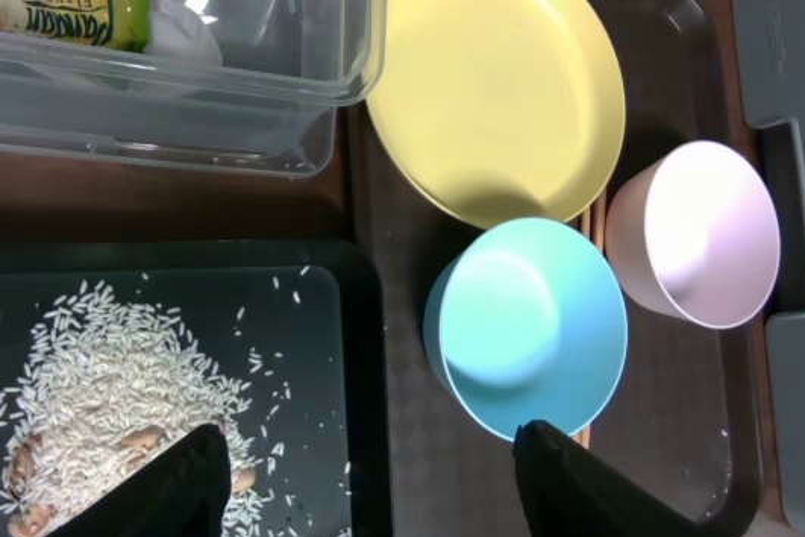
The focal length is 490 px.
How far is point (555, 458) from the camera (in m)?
0.073
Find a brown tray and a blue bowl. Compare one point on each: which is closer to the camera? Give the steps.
Brown tray: pixel (675, 430), depth ≈ 34.6 cm
Blue bowl: pixel (523, 311), depth ≈ 30.6 cm
Comparison: 30.6 < 34.6
Closer: blue bowl
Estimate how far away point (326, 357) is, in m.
0.270
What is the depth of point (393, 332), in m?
0.284
